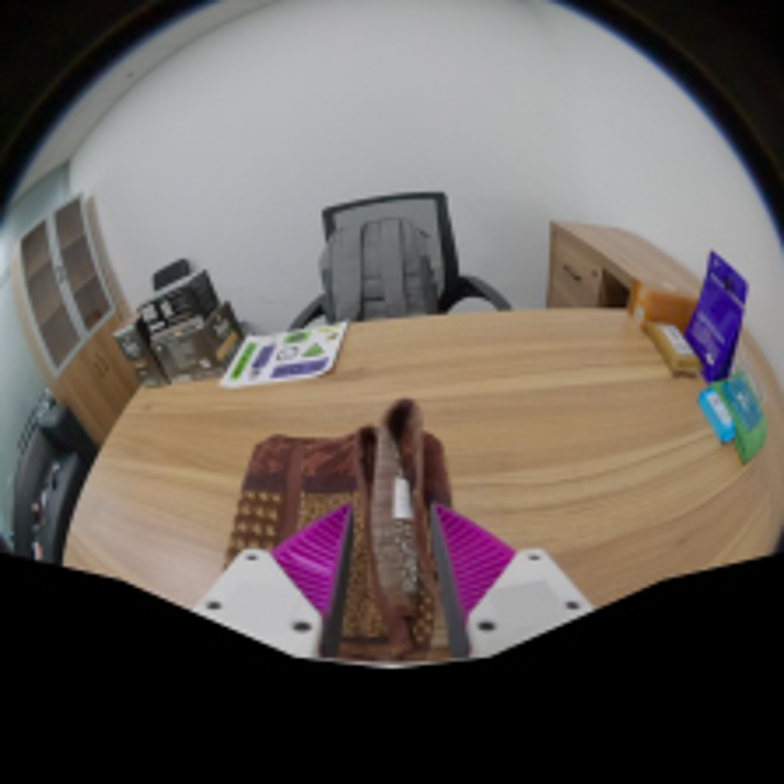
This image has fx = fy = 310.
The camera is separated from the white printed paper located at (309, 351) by 452 mm.
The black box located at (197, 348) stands 96 mm high.
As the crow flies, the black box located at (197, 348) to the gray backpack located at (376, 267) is 540 mm.
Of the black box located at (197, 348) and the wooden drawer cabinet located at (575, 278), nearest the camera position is the black box.
